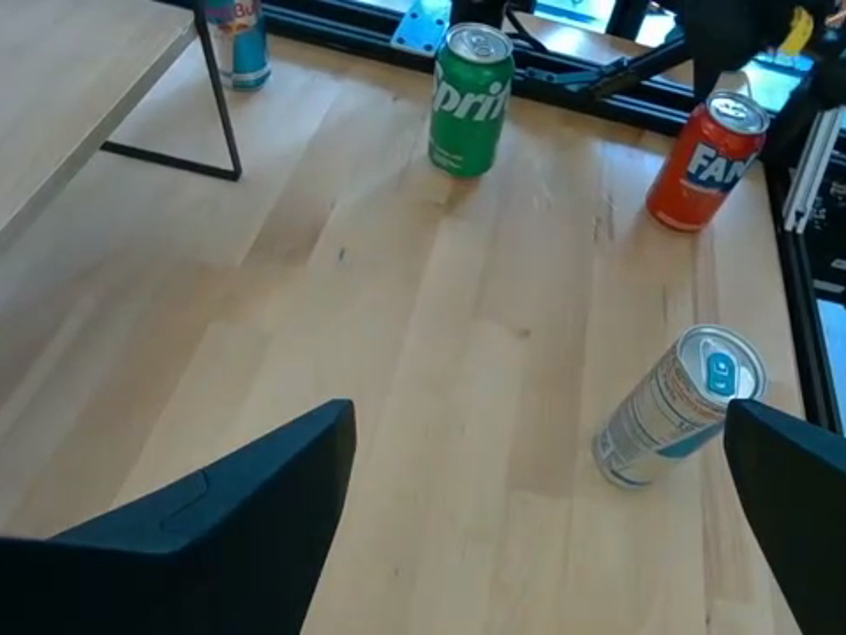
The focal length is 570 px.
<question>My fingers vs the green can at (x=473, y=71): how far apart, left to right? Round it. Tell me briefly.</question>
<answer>Estimate: 2 centimetres to the left.</answer>
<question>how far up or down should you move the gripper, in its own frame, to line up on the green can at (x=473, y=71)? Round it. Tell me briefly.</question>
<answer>The gripper should go 9 centimetres up.</answer>
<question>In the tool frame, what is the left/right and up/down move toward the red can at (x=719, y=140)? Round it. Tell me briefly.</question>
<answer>Adjust 18 centimetres to the right and 4 centimetres up.</answer>
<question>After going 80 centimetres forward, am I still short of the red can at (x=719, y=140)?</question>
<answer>Nope</answer>
